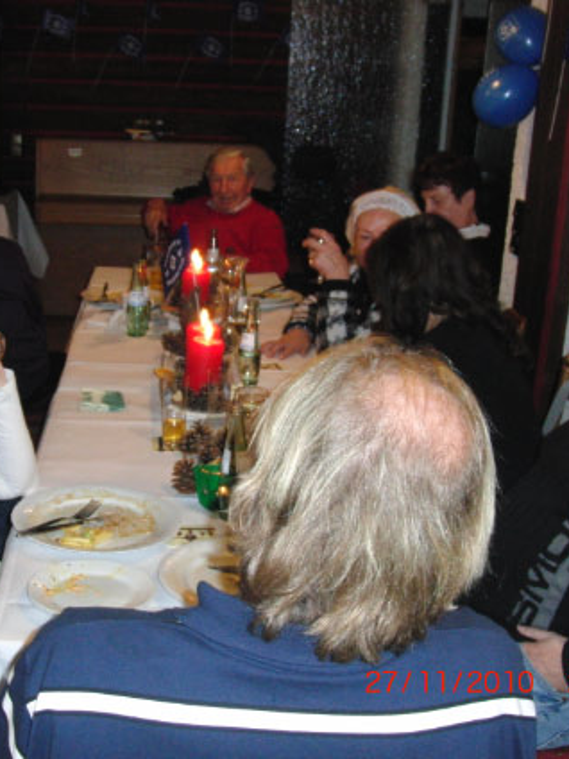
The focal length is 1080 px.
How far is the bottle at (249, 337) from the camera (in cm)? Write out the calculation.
Endpoints: (249, 299), (249, 387)
Real span ≈ 20.4 cm
Span in pixels = 387 - 299 = 88 px
Distance = focal length × real span / span in pixels = 1080 × 20.4 / 88 = 250.4 cm
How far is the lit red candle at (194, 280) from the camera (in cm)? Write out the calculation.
Endpoints: (194, 248), (189, 296)
Real span ≈ 14.2 cm
Span in pixels = √((194 - 189)² + (296 - 248)²) = 48 px
Distance = focal length × real span / span in pixels = 1080 × 14.2 / 48 = 319.5 cm
